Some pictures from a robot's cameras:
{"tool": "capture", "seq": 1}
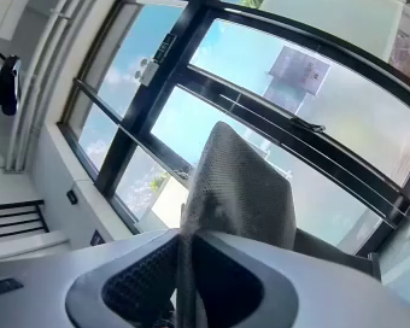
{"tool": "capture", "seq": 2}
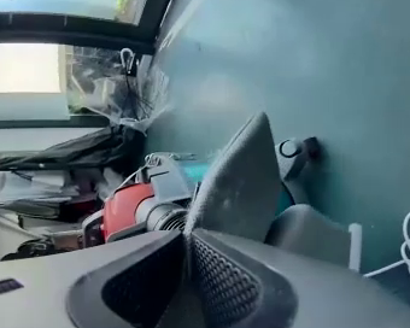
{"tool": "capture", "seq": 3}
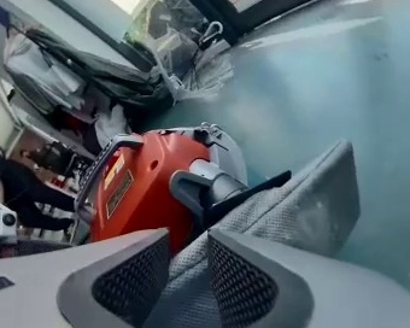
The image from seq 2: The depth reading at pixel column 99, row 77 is 1.19 m.
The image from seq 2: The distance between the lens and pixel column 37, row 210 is 1.21 m.
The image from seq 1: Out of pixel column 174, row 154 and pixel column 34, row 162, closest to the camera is pixel column 174, row 154.
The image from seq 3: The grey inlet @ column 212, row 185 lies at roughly 0.18 m from the camera.
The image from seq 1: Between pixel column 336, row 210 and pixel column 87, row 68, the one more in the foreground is pixel column 336, row 210.
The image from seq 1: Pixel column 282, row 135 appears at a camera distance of 1.30 m.
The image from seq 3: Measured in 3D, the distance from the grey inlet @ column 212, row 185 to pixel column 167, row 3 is 1.46 m.
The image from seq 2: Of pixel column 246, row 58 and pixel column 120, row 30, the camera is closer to pixel column 246, row 58.
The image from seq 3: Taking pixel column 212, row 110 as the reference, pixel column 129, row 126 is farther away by 0.53 m.
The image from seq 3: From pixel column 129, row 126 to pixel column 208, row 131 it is 1.32 m.
